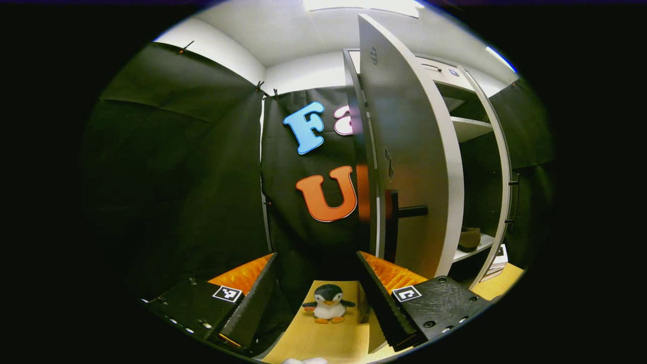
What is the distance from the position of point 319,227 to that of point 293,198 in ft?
0.766

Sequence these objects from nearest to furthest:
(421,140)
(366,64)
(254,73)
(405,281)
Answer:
(405,281)
(421,140)
(366,64)
(254,73)

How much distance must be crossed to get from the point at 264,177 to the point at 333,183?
0.386 metres

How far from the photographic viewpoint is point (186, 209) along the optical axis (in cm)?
41.8

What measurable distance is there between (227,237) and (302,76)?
65.22 inches

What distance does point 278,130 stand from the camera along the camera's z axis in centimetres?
88.5

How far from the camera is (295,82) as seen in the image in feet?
4.152

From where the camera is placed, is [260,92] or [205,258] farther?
[260,92]

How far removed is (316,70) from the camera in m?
1.272

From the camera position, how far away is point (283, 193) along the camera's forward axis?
2.857 ft

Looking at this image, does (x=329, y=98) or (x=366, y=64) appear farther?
(x=329, y=98)

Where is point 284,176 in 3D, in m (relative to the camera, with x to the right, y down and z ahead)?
(-0.209, -0.049, 0.875)

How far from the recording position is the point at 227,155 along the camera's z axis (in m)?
0.628

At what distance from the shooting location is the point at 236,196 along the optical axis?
0.665 m

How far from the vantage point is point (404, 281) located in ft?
0.254

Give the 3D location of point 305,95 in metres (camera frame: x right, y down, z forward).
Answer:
(-0.109, -0.642, 0.879)

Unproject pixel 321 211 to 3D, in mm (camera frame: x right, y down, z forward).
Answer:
(-5, 167, 864)

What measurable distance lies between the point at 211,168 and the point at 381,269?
0.678 metres

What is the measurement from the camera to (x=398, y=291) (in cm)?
6.1

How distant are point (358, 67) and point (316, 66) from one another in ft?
4.636

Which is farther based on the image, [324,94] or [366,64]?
[324,94]

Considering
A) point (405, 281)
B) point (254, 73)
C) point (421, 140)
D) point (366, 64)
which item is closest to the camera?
point (405, 281)

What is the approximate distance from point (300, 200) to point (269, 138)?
17.44 inches
